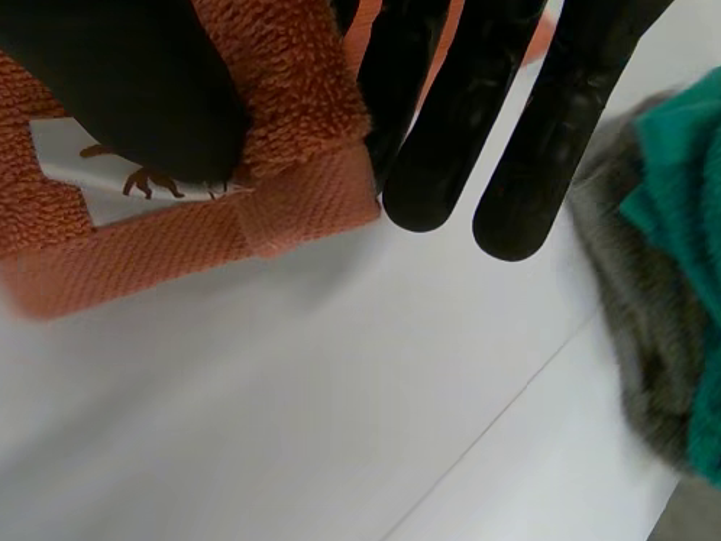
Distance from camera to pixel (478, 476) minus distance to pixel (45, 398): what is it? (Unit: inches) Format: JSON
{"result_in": 3.7}
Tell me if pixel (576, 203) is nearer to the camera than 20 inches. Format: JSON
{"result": true}
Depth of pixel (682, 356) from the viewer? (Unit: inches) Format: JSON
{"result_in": 11.4}
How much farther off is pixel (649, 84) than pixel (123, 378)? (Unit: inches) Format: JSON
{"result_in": 7.2}
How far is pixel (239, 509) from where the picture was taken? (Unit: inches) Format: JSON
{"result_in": 7.4}
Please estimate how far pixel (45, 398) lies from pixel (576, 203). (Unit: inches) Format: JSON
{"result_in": 9.8}
